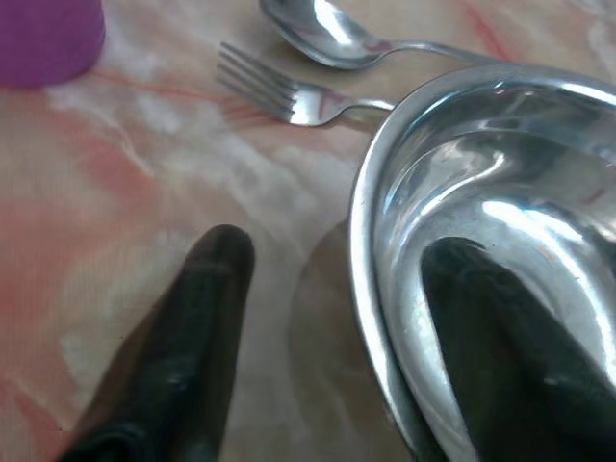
[request] Tell me if the bowl at pixel column 500, row 192 is beyond 3.4 in from the camera. Answer yes or no.
[reply] Yes
[request] Work out how far the point at column 598, row 88 is from the camera's viewpoint. Answer in inches. Tell me briefly.
[reply] Maybe 4.8 in.
[request] Where along the depth axis is the point at column 258, row 164, counting from the camera, in inches? Tell me briefly.
[reply] Approximately 5.8 in.
